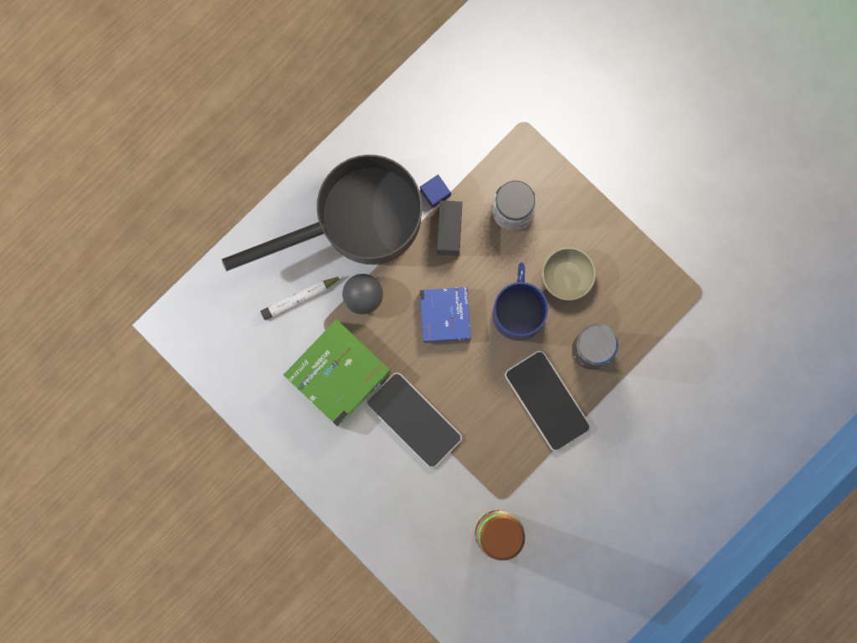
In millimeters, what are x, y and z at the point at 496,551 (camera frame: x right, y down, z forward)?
(99, 333, 2712)

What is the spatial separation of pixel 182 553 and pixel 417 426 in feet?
3.241

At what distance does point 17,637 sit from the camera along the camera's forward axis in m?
3.851

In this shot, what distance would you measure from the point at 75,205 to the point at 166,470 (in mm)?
589

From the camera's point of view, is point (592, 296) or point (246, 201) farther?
point (246, 201)

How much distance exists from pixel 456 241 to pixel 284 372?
1.175 ft

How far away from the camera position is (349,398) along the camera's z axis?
3024mm

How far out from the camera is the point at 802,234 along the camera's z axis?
3.093m

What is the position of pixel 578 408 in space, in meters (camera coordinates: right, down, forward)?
(0.246, 0.143, 3.061)

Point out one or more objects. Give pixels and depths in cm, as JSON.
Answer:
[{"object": "mug", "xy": [520, 309], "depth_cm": 308.1}, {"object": "phone", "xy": [547, 401], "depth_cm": 306.3}]

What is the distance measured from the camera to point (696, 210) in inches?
122.00

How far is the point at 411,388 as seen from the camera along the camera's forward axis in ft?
10.062

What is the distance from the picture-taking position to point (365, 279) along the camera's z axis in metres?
3.033

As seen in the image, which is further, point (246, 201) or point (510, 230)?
point (246, 201)

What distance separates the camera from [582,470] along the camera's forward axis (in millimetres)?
3062

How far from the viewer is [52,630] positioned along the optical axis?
3.852 m

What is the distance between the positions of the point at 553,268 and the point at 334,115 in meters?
1.010
